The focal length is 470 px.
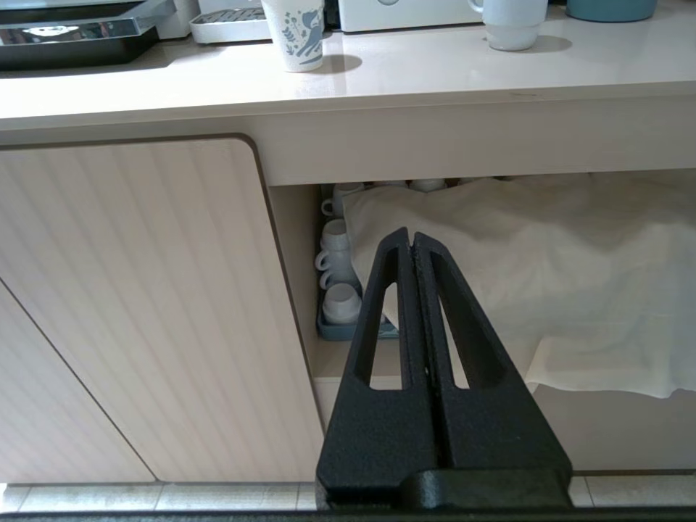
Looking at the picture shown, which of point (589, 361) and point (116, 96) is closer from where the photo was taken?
point (116, 96)

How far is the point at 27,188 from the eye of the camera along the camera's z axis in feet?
1.939

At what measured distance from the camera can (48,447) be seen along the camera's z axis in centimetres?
102.0

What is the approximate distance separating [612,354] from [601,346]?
21mm

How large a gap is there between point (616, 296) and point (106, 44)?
840 mm

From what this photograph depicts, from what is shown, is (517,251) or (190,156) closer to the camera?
(190,156)

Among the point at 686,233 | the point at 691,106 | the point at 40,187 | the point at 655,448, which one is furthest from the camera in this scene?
the point at 655,448

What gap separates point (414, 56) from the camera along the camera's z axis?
58.3cm

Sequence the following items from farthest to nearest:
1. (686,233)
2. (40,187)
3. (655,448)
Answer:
(655,448)
(686,233)
(40,187)

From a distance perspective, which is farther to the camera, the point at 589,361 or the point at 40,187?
the point at 589,361

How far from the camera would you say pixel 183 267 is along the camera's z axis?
655mm

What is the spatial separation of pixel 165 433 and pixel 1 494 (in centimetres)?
55.6

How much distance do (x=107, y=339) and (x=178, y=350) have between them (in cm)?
11.2

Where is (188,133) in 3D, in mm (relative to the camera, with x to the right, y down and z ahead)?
(-178, -145, 540)

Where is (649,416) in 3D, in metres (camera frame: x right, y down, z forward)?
(0.564, 0.290, 0.841)

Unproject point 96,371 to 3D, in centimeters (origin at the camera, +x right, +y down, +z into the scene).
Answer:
(-43.1, 19.0, 82.5)

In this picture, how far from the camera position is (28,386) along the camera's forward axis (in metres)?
0.872

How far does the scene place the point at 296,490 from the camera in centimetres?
106.3

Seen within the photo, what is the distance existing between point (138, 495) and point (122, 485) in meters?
0.051

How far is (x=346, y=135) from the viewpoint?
20.94 inches

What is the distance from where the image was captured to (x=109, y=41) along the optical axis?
0.628 meters

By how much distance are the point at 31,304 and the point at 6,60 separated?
1.130 feet

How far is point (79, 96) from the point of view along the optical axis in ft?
1.871
